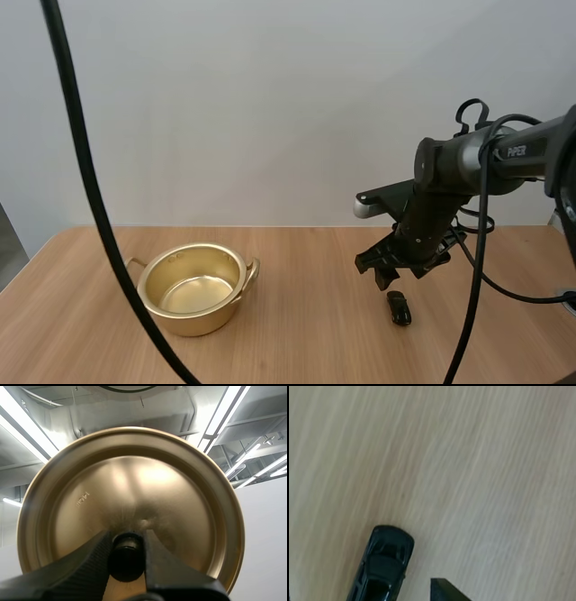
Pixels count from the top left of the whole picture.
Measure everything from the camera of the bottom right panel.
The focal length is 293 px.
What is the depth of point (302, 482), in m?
0.19
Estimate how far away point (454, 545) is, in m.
0.19
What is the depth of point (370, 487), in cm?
18.9
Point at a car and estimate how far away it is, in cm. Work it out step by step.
Position in the image: (377, 581)
Opposite edges: (356, 574), (399, 590)
Size in the image = √((399 − 356)² + (590 − 574)²) = 46 px
True size ≈ 2.7 cm
Distance = focal length × true size ÷ size in the image = 293 × 2.7 ÷ 46 = 17.2 cm
